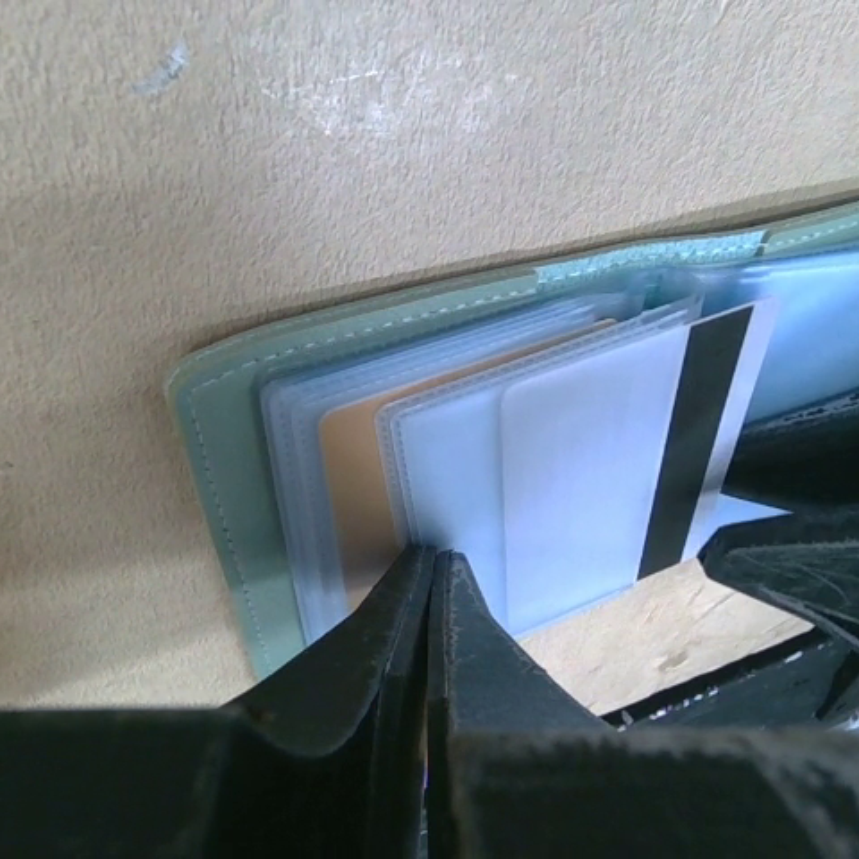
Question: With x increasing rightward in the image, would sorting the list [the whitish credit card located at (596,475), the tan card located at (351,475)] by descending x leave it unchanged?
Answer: yes

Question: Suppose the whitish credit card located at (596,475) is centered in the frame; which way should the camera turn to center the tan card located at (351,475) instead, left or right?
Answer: left

